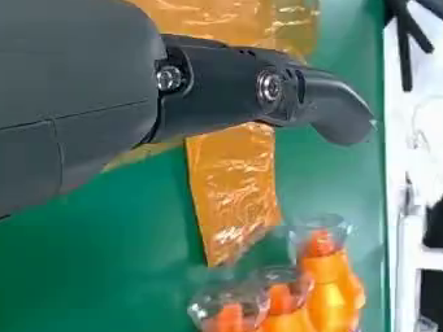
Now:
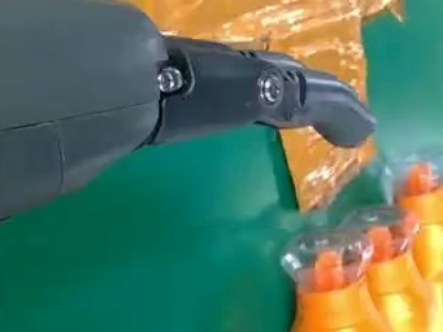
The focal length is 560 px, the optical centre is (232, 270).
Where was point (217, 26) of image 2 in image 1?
hidden
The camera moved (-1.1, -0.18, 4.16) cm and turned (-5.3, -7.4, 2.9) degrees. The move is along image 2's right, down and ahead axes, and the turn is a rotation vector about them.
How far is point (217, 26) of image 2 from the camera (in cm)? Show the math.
Same point in image 1: hidden, so can't triangulate
Depth: about 30.8 cm
